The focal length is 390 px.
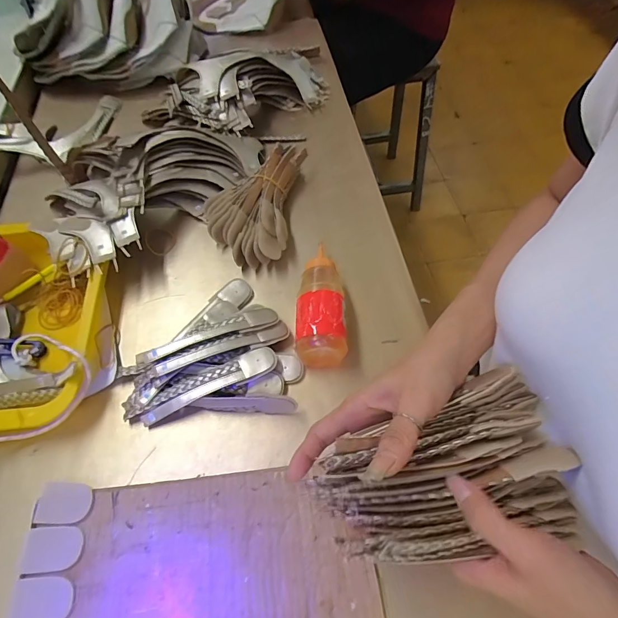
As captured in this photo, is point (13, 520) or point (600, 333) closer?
point (600, 333)

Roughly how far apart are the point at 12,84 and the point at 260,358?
73.9 centimetres

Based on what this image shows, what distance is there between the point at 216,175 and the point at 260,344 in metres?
0.257

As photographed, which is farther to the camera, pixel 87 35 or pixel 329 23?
pixel 329 23

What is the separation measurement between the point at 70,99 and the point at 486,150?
1.536 m

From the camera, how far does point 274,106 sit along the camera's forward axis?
63.5cm

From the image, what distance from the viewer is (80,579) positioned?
298mm

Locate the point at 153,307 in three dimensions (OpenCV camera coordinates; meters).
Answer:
(-0.179, -0.001, 0.441)

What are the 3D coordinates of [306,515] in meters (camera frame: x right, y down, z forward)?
(-0.003, 0.175, 0.325)

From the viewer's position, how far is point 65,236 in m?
0.437

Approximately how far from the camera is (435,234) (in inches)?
56.80

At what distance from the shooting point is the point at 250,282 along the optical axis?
17.96 inches

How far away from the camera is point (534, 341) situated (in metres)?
0.224

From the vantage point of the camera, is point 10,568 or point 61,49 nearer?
point 10,568

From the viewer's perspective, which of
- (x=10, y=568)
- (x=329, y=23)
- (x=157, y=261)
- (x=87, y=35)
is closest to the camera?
(x=10, y=568)

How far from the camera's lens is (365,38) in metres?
0.898

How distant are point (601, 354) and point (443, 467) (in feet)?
0.379

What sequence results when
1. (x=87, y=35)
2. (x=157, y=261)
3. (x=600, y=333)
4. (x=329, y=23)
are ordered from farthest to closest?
(x=329, y=23) → (x=87, y=35) → (x=157, y=261) → (x=600, y=333)

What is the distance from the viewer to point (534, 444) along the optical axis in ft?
0.895

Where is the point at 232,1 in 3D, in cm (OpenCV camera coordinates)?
(-16.1, -63.8, 82.4)

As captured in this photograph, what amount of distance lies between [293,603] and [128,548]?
141 millimetres

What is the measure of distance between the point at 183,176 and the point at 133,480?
359 mm

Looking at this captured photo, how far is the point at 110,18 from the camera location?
0.634 m
